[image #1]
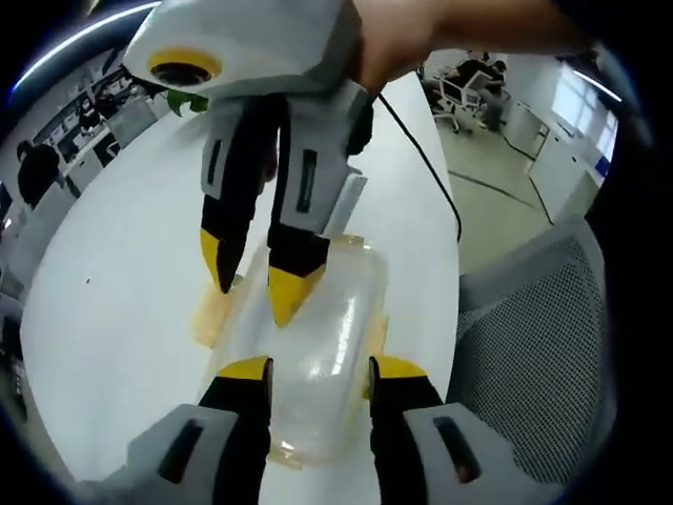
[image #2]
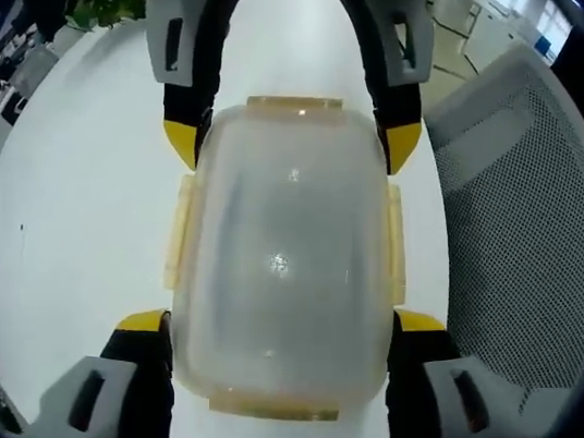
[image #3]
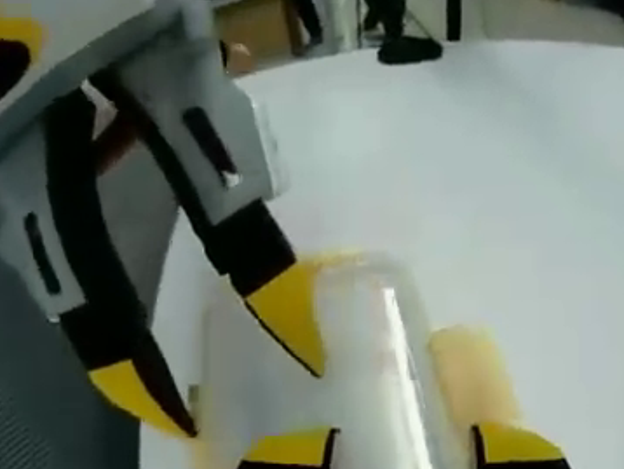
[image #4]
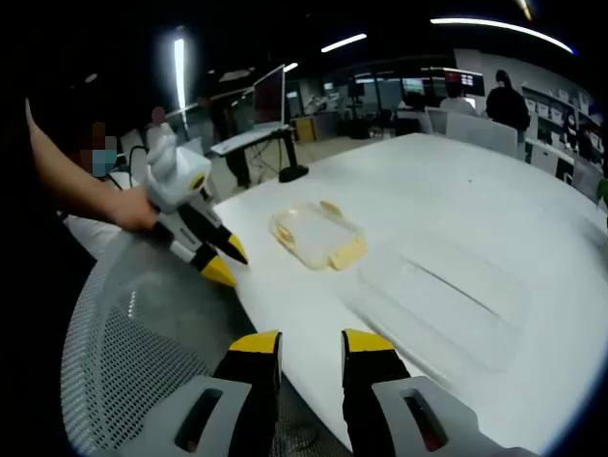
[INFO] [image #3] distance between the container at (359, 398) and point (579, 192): 10.2 inches
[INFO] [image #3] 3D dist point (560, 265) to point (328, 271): 6.9 inches
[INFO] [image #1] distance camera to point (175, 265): 10.0 inches
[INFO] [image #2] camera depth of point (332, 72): 9.7 inches
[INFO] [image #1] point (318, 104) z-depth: 2.8 inches
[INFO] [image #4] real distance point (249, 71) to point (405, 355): 220.4 inches
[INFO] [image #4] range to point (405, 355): 6.1 inches
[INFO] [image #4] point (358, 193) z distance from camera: 17.7 inches
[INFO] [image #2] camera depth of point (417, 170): 8.0 inches
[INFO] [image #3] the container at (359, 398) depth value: 8.1 inches
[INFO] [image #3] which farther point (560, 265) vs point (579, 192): point (579, 192)
